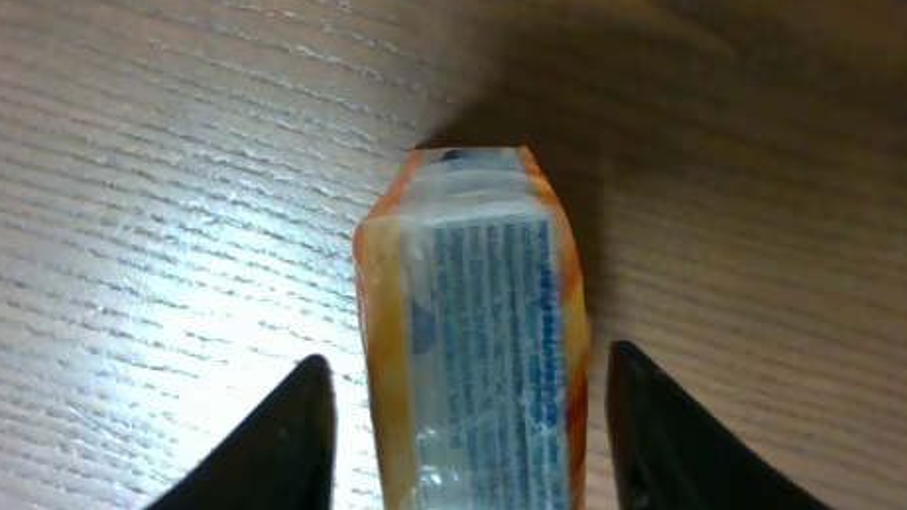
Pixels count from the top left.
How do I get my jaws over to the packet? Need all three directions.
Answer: right by 0.1 centimeters, up by 3.2 centimeters and back by 0.7 centimeters
